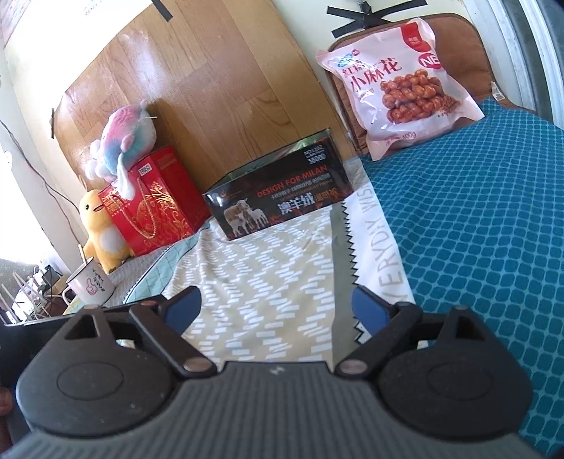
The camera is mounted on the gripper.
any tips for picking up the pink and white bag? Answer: Grip it gently and support it from below, since the packaging looks soft and could shift or tear.
what's the real distance the blue quilt at (476, 219) to the spot at pixel (348, 254)
[cm] Roughly is fine. Tell me briefly. Answer: That's roughly 13 centimetres.
In terms of depth, which comes first from the camera: the spot at pixel (480, 284) or the spot at pixel (90, 398)? Tell me briefly. Answer: Closer: the spot at pixel (90, 398)
Estimate the distance between the camera and the spot at pixel (271, 219). [cm] Roughly is fine. Tell me briefly. Answer: The depth is 38 centimetres.
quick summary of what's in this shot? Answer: A wrist or gripper camera view of a fabric-covered surface holding a black box, a red gift bag or box, plush toys, a mug and a plastic bag of reddish-brown round items, with dark gripper parts in the foreground.
Find which of the point at (458, 39) and the blue quilt at (476, 219) lies farther from the camera. Tell me briefly. Answer: The point at (458, 39) is the farther one.
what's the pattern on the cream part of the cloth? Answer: It has rows of short, pale dashes, a bit like staggered brickwork.
